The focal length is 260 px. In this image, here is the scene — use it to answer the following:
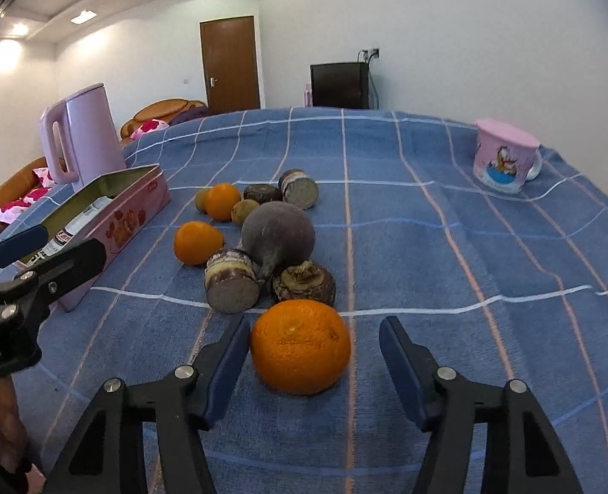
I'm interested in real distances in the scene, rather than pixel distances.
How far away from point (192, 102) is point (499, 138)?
13.245ft

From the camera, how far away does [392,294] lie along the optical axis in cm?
15.8

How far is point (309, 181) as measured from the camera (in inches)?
9.42

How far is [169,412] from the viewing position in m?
0.053

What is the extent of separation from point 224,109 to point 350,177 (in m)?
4.271

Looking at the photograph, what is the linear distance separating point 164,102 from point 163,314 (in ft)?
13.495

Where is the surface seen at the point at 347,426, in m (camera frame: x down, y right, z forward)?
(0.081, 0.019, 0.097)

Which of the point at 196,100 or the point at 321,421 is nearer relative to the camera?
the point at 321,421

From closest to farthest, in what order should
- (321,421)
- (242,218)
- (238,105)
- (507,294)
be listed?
(321,421)
(507,294)
(242,218)
(238,105)

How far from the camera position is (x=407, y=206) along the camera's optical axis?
0.240 meters

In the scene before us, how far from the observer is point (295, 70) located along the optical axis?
2.460m

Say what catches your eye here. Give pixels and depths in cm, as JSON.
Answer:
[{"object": "orange", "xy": [300, 347], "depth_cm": 10.0}, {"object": "dark purple round root", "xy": [277, 234], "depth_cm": 15.8}, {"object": "pink mug", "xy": [506, 157], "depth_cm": 25.1}]

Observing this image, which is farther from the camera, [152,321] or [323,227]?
[323,227]

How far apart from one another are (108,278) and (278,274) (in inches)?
6.44

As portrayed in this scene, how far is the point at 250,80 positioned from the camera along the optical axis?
3.633m

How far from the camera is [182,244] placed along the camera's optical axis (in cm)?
18.1

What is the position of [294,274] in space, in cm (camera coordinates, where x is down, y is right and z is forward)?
(1.6, -0.6, 15.0)

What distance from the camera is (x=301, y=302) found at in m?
0.119
